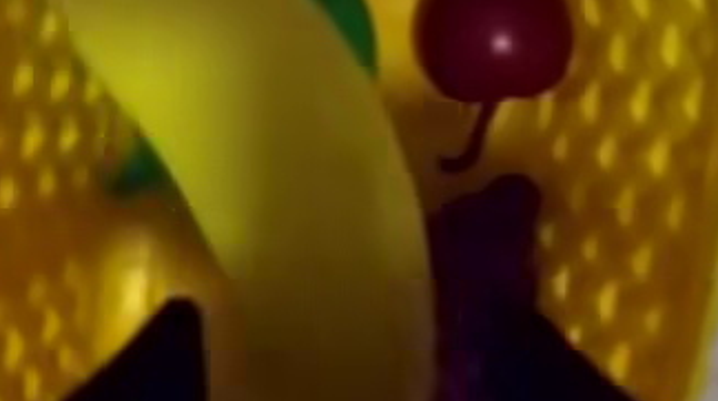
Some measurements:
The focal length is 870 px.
Which object has the greater depth, point x=590, y=282 or point x=47, y=209?
Point x=590, y=282 is the more distant one.
how far away is the small red fruit at x=495, y=25 from the camera in this shot
It's about 23.2 cm away.
how far point x=590, y=74 from the small red fruit at x=495, y=25
Around 3.4 cm.
Please give distance of point x=473, y=29 from point x=47, y=209.
approx 12.3 cm
